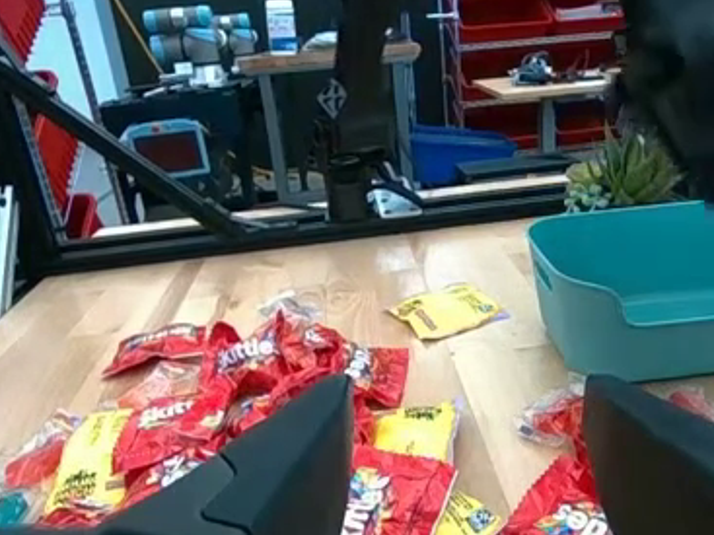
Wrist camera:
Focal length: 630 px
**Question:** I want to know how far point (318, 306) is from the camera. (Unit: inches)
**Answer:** Depth: 23.1 inches.

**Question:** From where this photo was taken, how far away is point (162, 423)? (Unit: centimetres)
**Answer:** Roughly 37.9 centimetres from the viewpoint.

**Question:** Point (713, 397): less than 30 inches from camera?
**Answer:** Yes.

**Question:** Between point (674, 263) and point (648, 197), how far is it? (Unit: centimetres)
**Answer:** Best guess: 9.0 centimetres.

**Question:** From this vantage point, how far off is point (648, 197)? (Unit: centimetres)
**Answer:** Roughly 56.2 centimetres from the viewpoint.

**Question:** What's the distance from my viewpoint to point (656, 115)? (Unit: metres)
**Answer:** 0.343 metres from the camera.

